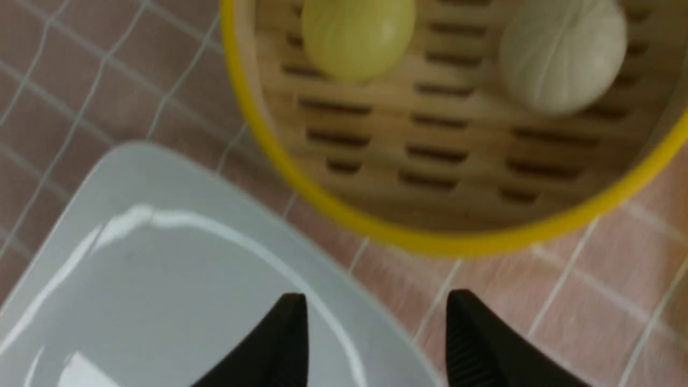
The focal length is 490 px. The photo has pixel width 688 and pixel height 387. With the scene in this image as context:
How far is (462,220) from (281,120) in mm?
106

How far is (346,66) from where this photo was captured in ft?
0.799

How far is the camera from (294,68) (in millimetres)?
257

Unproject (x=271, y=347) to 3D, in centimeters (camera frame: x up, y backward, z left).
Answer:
(-2.6, -8.9, 1.5)

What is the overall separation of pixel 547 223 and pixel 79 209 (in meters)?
0.256

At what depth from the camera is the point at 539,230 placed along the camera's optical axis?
0.197 metres

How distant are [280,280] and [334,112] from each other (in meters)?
0.098

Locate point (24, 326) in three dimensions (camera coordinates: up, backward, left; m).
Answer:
(-0.075, -0.295, 0.199)

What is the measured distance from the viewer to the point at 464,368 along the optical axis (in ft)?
0.327

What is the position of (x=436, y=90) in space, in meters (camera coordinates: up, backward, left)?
(0.057, -0.248, -0.041)

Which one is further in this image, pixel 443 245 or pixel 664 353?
pixel 664 353

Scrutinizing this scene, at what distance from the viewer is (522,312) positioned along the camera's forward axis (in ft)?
0.841

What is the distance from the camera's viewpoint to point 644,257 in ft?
0.824

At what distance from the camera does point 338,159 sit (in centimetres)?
25.0

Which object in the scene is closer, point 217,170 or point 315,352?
point 315,352

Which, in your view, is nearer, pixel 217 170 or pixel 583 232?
pixel 583 232

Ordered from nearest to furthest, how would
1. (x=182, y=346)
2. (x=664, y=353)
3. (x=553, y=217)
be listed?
(x=553, y=217)
(x=664, y=353)
(x=182, y=346)

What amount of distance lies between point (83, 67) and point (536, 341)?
31.6cm

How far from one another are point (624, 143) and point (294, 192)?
0.554 feet

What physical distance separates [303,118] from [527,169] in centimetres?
11.4

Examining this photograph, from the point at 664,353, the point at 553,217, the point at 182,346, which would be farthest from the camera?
the point at 182,346

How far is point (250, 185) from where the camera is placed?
0.937 ft

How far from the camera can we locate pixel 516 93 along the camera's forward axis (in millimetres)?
229
